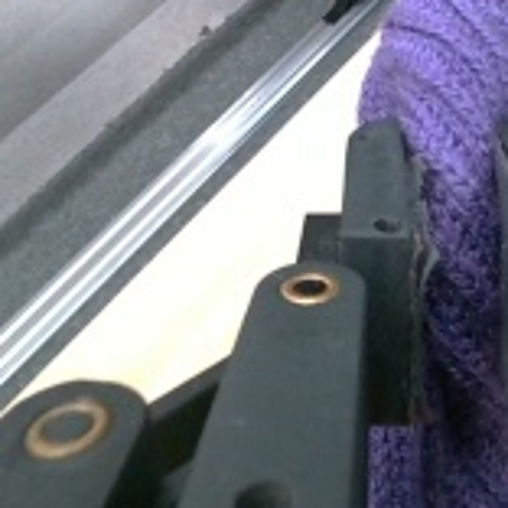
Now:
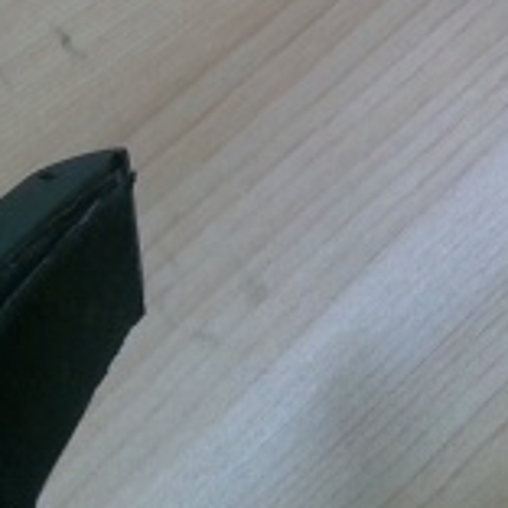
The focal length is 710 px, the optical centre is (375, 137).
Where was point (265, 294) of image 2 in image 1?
out of view
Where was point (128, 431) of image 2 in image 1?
out of view
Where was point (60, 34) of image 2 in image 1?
out of view
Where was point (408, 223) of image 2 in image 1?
out of view
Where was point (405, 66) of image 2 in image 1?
out of view
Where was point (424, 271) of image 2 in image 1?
out of view
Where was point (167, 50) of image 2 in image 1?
out of view
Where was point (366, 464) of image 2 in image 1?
out of view
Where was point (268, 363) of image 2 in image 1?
out of view
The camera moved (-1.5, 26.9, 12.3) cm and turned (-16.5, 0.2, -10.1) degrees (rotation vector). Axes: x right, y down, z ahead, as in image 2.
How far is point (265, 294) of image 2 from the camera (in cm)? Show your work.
Match in image 1: out of view, so can't triangulate
Estimated depth ≈ 17.5 cm
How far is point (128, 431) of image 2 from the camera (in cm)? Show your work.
Match in image 1: out of view, so can't triangulate
Estimated depth ≈ 16.6 cm
